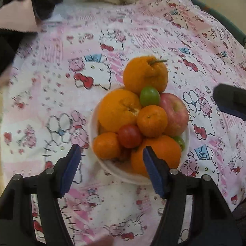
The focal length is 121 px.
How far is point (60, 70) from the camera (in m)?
0.283
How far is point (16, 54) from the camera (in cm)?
26.8
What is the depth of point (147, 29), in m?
0.381
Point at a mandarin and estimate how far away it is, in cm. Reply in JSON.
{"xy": [152, 121], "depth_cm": 14.9}
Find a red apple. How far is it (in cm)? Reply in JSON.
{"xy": [175, 114], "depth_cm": 17.7}
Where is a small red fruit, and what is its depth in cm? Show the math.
Location: (129, 135)
Opposite edges: (124, 125), (134, 147)
Size in pixels = √((134 − 124)² + (147 − 125)²) = 24 px
True size ≈ 3.4 cm
Depth = focal length × true size ÷ size in pixels = 121 × 3.4 ÷ 24 = 17.1 cm
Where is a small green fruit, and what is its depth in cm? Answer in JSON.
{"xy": [149, 96], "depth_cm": 16.8}
